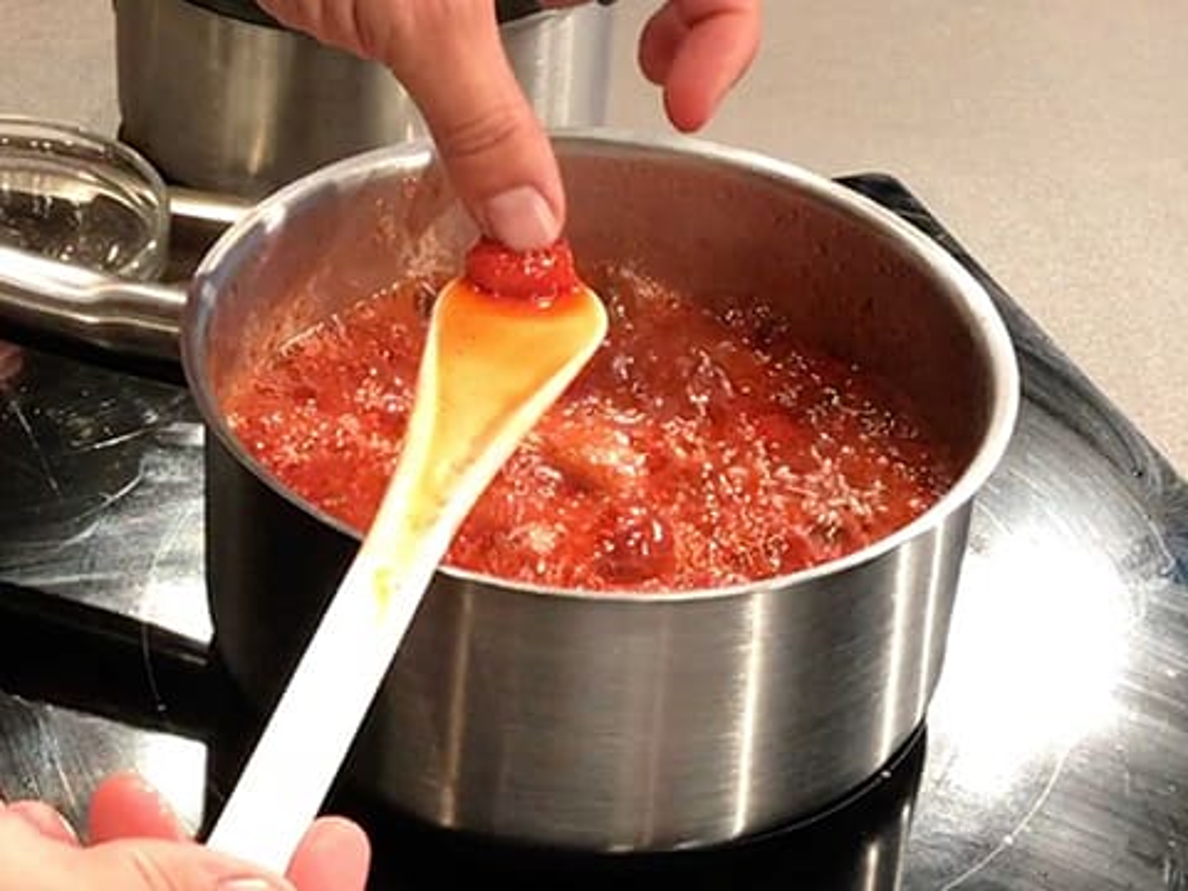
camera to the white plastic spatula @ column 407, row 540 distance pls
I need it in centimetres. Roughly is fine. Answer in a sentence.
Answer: The camera's distance to the white plastic spatula @ column 407, row 540 comes out to 66 centimeters.
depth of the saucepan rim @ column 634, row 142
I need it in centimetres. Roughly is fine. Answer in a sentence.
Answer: Measured from the camera, the saucepan rim @ column 634, row 142 is 79 centimeters away.
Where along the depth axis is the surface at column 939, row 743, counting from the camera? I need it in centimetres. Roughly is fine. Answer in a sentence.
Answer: The surface at column 939, row 743 lies at roughly 74 centimeters from the camera.
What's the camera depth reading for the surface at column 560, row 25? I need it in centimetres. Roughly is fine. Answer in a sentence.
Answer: Seen from the camera, the surface at column 560, row 25 lies at a depth of 89 centimeters.
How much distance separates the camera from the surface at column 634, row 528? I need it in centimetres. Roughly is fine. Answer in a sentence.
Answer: From the viewpoint of this photo, the surface at column 634, row 528 is 71 centimeters away.
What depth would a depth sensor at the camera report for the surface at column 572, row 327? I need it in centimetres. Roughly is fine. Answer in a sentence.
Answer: Judging by eye, the surface at column 572, row 327 is 74 centimeters from the camera.
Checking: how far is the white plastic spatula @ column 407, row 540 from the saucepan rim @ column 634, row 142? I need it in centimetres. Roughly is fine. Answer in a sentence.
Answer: Between the white plastic spatula @ column 407, row 540 and the saucepan rim @ column 634, row 142, the distance is 17 centimeters.
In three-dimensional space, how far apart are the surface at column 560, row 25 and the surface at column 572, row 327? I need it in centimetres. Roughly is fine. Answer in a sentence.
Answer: Measured in 3D, the distance from the surface at column 560, row 25 to the surface at column 572, row 327 is 17 centimeters.
